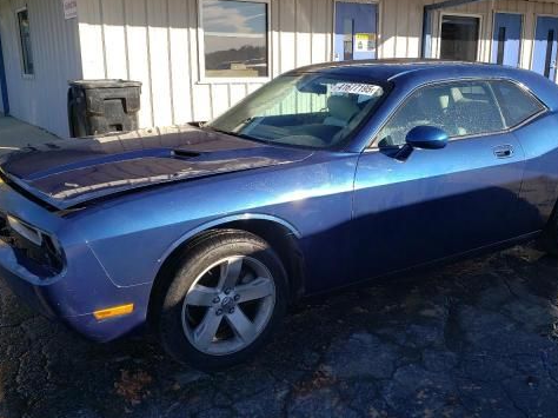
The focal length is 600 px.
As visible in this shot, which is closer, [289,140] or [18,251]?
[18,251]

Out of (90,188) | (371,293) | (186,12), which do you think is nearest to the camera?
(90,188)

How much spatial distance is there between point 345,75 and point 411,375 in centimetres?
196

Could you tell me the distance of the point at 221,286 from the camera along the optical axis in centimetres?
297

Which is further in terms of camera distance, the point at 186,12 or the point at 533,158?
the point at 186,12

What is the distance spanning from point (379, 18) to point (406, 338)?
26.1 ft

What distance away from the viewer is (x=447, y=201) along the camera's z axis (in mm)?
3591

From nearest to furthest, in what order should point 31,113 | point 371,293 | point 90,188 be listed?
point 90,188
point 371,293
point 31,113

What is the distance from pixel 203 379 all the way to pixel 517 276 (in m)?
2.52

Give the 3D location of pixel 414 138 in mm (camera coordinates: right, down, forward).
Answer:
(766, -398, 3344)

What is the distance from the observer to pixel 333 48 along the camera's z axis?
9875mm

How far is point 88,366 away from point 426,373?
1737mm

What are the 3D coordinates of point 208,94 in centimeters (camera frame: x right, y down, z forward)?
(-103, -169, 896)

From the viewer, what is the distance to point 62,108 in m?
9.70

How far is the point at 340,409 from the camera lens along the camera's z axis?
274 centimetres

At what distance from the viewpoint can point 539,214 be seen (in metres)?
4.21

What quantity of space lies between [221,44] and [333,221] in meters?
6.32

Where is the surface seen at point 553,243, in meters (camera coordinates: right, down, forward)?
(2.11, 0.26, 4.49)

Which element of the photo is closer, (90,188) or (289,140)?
(90,188)

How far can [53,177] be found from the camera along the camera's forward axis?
307 centimetres

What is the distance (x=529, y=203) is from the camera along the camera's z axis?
407 cm

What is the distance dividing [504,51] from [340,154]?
1025 cm

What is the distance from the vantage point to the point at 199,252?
2.85 metres
